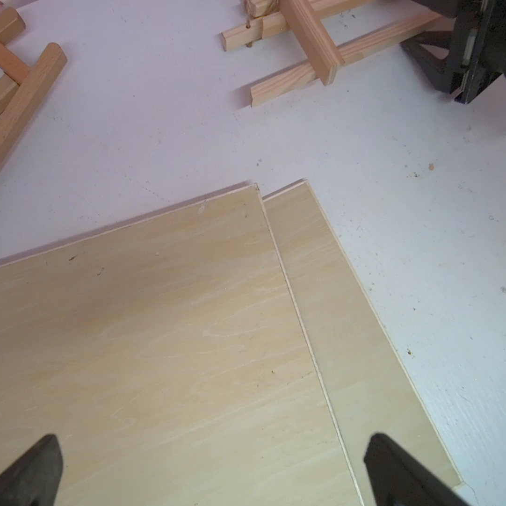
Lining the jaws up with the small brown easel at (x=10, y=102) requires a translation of 0.210 metres left and 0.092 metres up.
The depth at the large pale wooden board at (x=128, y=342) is 0.306 metres.
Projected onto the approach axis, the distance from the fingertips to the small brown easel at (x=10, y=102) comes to 0.305 metres.
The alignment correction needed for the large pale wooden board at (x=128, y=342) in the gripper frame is 0.082 metres left and 0.104 metres down.
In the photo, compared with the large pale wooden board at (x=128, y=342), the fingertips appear lower.
